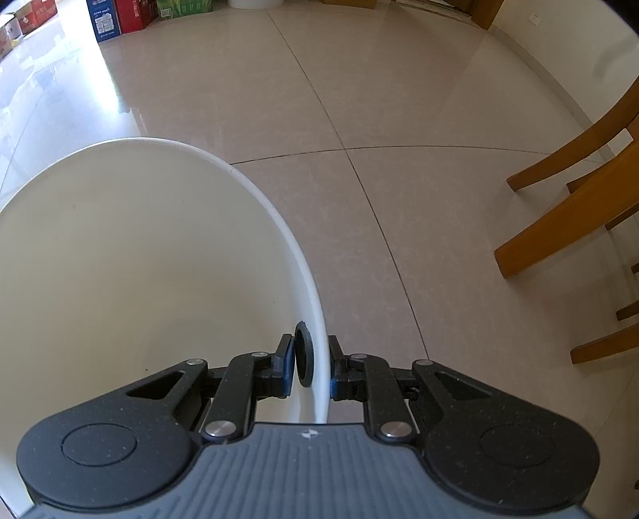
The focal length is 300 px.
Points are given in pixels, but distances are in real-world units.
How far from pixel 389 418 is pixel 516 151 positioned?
83.7cm

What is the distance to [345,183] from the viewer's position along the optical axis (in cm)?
45.9

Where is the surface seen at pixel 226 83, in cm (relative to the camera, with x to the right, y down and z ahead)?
(-20.1, -41.9, 52.3)

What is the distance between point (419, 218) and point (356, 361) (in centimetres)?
41.1

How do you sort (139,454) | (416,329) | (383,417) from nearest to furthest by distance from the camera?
(139,454)
(383,417)
(416,329)

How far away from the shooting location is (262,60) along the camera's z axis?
566mm

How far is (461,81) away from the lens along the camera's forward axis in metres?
0.698

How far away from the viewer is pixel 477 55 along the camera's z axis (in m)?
0.854

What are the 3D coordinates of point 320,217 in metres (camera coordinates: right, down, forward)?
(0.002, -0.086, 0.428)

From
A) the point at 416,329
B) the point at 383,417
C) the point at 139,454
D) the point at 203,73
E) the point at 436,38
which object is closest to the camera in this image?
the point at 139,454

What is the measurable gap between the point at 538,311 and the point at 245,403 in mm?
580

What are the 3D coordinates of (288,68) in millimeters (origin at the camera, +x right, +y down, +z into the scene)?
(-71, -483, 563)

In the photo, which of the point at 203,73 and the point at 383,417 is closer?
the point at 383,417

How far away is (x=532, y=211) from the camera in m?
0.539

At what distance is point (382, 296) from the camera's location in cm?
40.0

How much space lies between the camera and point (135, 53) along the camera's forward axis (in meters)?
0.549

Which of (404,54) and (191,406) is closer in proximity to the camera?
(191,406)

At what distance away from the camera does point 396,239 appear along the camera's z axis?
437mm

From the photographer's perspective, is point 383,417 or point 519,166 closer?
point 383,417

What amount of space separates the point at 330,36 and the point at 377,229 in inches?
26.71

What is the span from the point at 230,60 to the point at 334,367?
0.751m

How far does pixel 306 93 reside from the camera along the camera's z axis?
0.532 m

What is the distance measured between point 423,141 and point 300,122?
0.821 feet
